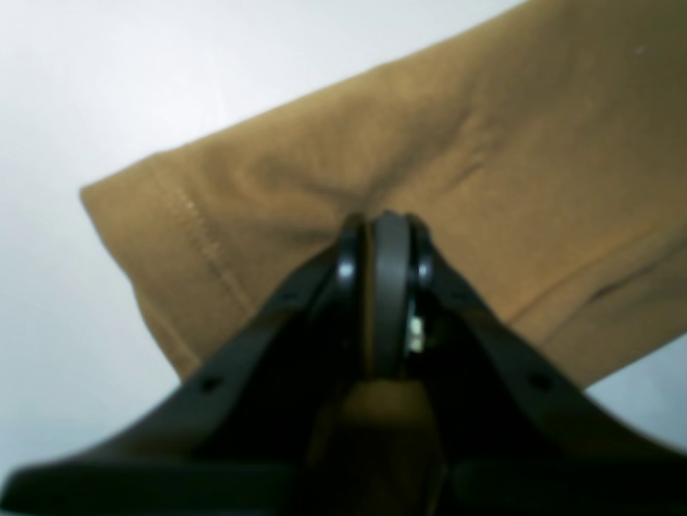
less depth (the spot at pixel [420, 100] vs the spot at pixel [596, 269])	The spot at pixel [420, 100]
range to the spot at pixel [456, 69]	13.2 cm
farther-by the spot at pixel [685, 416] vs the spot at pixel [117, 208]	3.9 cm
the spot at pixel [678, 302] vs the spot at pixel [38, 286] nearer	The spot at pixel [38, 286]
